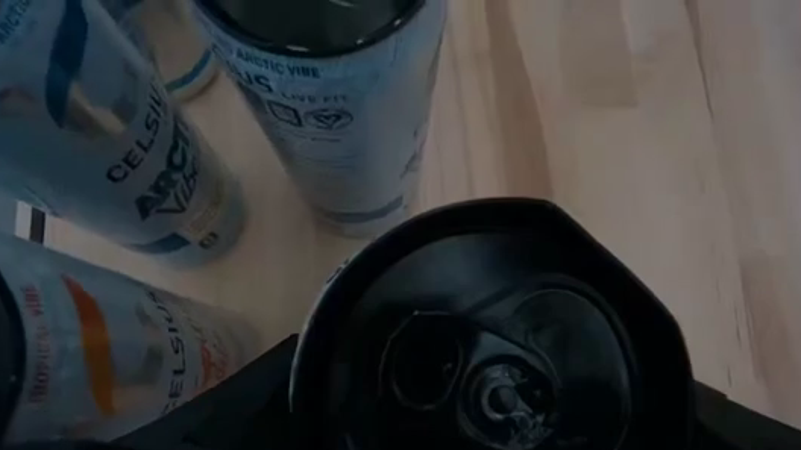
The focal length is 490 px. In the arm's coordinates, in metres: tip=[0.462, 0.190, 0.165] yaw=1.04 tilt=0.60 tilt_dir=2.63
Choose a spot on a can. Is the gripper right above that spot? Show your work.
Can: pixel (55, 118)
Going straight down, the gripper lands at: (459, 363)
Error right in the picture ≈ -0.091 m
Error up in the picture ≈ 0.054 m
Picture right, in the arm's axes = (cos(yaw), sin(yaw)) = (cos(1.04), sin(1.04)) = (0.506, 0.862)
Picture up, in the arm's axes = (-sin(yaw), cos(yaw)) = (-0.862, 0.506)
Move = error right * picture right + error up * picture up = -0.091 * (0.506, 0.862) + 0.054 * (-0.862, 0.506) = (-0.093, -0.051) m
Target = tip + move = (0.462, 0.190) + (-0.093, -0.051) = (0.369, 0.139) m
Distance to move = sqrt((-0.093)^2 + (-0.051)^2) = 0.106 m
Lined up (within 0.02 m)? 0.106 >= 0.02, so no
